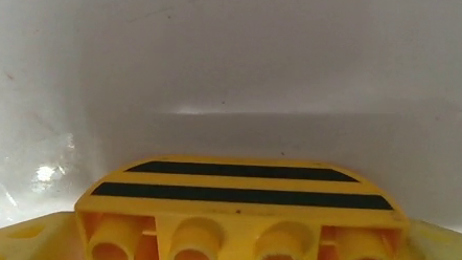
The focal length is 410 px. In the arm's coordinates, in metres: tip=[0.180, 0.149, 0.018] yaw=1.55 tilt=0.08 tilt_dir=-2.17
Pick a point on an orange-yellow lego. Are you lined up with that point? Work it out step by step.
Orange-yellow lego: pixel (277, 246)
Spot straight below the gripper: (231, 234)
Error right in the image ≈ 0.010 m
Error up in the image ≈ 0.011 m, ignoring height (the point only appears below the landing spot because of the viewpoint)
Image right, in the arm's axes = (cos(yaw), sin(yaw)) = (cos(1.55), sin(1.55)) = (0.021, 1.000)
Image up, in the arm's axes = (-sin(yaw), cos(yaw)) = (-1.000, 0.021)
Move = error right × image right + error up × image up = 0.010 × (0.021, 1.000) + 0.011 × (-1.000, 0.021) = (-0.011, 0.010) m
Goal = tip + move = (0.180, 0.149) + (-0.011, 0.010) = (0.169, 0.159) m
Length of the move = √((-0.011)² + 0.010²) = 0.015 m
Lined up (within 0.02 m)? 0.015 < 0.02, so yes
